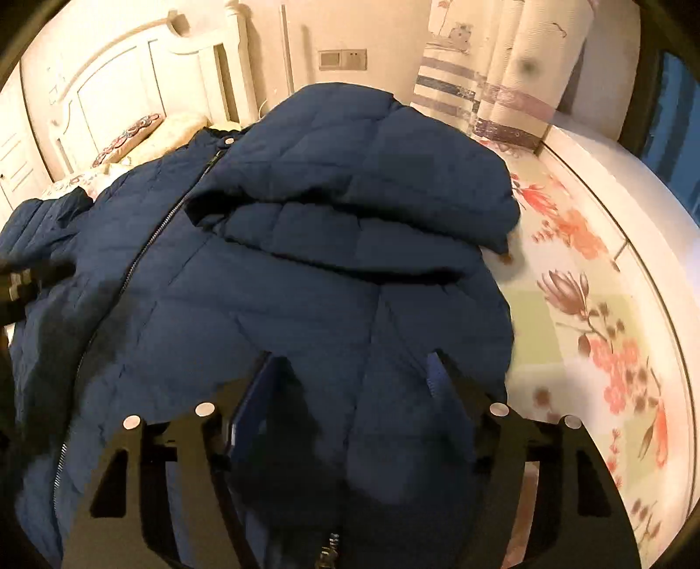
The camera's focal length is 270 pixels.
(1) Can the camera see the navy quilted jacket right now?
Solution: yes
